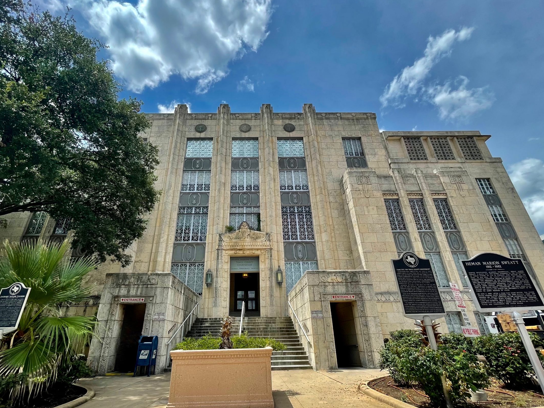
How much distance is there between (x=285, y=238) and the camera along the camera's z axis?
19.4 m

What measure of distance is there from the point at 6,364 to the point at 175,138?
19.1m

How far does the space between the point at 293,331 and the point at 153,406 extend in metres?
9.07

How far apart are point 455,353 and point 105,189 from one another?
14773 millimetres

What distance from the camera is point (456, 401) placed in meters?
4.87

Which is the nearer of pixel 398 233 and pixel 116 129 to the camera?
pixel 116 129

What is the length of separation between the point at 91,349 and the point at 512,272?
14167 mm

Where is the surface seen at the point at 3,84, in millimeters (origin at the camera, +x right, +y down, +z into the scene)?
(-9916, -4400, 9175)

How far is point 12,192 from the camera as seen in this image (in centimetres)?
926

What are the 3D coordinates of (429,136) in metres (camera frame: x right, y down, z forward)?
(15.11, -6.47, 26.18)

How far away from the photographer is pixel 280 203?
20.6 metres

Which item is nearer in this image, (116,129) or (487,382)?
(487,382)

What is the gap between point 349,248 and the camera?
1899 centimetres

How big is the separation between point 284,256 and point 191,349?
1311cm

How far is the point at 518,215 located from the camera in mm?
22426

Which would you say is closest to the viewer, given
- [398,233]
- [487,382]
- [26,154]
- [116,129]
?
[487,382]

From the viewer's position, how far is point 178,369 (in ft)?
16.6

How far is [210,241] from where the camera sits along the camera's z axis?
18.6 metres

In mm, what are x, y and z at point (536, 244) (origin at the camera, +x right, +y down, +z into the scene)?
(20300, 3182, 21005)

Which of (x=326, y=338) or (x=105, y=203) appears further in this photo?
(x=105, y=203)

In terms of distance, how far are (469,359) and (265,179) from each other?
1739 centimetres

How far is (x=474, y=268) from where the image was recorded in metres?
6.27

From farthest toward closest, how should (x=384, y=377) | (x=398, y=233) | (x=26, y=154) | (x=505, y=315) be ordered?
(x=398, y=233)
(x=505, y=315)
(x=26, y=154)
(x=384, y=377)
